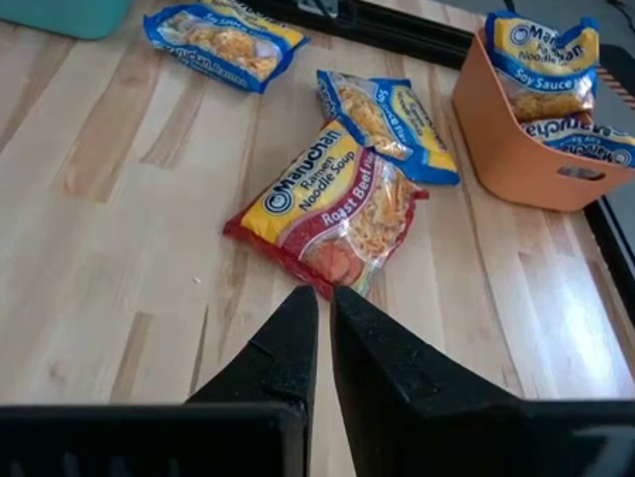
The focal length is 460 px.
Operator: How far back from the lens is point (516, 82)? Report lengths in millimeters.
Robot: 496
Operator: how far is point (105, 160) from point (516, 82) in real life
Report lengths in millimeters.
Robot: 413
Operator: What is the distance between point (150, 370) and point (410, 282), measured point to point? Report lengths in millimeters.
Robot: 204
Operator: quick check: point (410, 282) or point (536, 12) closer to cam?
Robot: point (410, 282)
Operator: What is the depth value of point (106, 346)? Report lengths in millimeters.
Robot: 270
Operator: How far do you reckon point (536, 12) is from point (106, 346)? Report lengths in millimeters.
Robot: 3774
